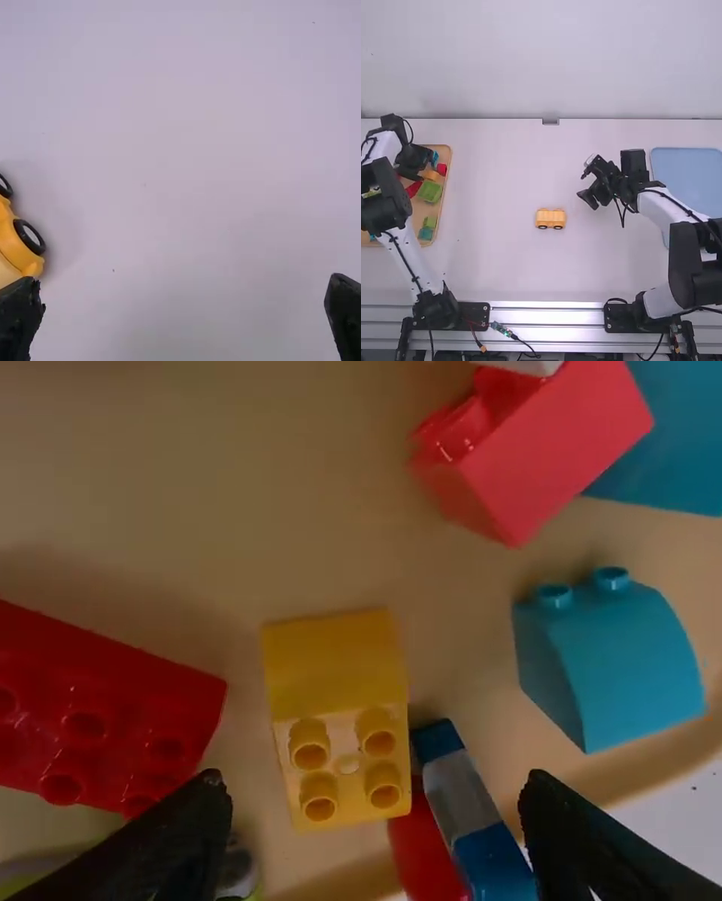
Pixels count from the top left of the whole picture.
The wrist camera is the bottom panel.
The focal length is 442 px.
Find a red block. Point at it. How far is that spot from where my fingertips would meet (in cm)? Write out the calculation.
Where the fingertips would meet: pixel (372, 794), depth ~ 9.5 cm
Red block: pixel (102, 710), depth ~ 9.2 cm
Forward = object depth - fingertip depth = 9.2 - 9.5 = -0.3 cm
Right of the fingertips ~ -5.7 cm
Down from the fingertips ~ -1.9 cm
Distance = sqrt(forward**2 + right**2 + down**2) = sqrt((-0.3)**2 + (-5.7)**2 + (-1.9)**2) = 6.0 cm
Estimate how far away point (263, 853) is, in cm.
14.1
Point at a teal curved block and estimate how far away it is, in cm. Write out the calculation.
Position in the image: (610, 660)
Edge pixels: (578, 584), (631, 740)
Span in the image = sqrt((631 - 578)**2 + (740 - 584)**2) = 165 px
Physical span ~ 4.1 cm
Distance = focal length * physical span / span in the image = 442 * 4.1 / 165 = 11.0 cm
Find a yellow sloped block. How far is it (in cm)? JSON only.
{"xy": [337, 714], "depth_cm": 9.9}
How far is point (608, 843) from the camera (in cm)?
6.3
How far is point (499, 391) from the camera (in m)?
0.076
